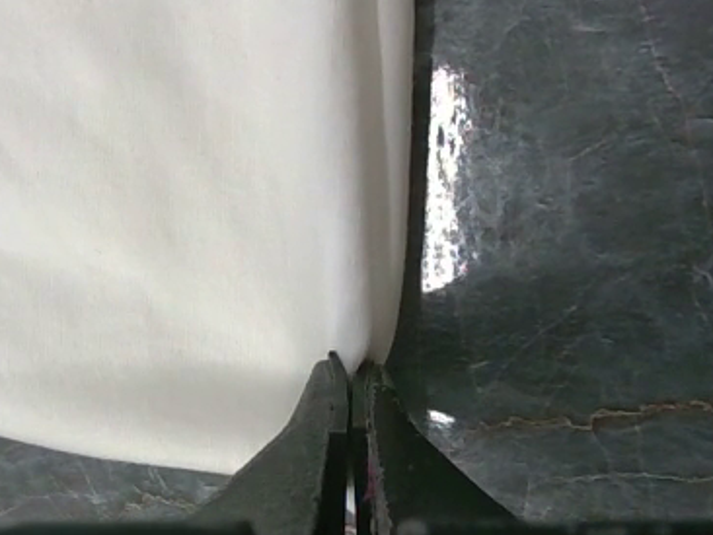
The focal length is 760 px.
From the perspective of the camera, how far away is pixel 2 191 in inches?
6.62

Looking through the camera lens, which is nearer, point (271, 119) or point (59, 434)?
point (271, 119)

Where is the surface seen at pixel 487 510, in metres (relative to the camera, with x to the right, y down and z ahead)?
(0.014, 0.026, 0.080)

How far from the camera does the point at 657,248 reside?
0.410 feet

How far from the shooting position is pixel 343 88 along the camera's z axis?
0.131 m

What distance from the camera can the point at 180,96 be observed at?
14.5 centimetres

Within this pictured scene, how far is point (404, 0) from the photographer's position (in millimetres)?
129

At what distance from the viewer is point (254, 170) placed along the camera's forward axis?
0.467ft

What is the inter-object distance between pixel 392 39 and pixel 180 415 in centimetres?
9.1

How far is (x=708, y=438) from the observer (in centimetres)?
12.9

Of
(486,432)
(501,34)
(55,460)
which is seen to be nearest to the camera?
(501,34)

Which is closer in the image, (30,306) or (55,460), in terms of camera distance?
(30,306)

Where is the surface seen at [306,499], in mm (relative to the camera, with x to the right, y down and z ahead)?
(-5, 25, 82)

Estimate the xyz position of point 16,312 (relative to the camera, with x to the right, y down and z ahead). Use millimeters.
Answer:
(-78, 10, 176)

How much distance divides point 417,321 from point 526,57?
53mm

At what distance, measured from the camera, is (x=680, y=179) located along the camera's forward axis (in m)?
0.121

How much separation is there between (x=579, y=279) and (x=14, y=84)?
4.75 inches

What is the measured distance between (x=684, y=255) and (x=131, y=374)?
0.378 feet

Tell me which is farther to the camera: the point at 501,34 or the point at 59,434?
the point at 59,434

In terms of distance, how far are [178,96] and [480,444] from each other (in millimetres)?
89

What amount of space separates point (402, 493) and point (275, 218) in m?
0.071

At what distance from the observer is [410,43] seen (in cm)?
13.2

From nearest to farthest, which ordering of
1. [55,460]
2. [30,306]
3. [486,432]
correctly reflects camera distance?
1. [486,432]
2. [30,306]
3. [55,460]
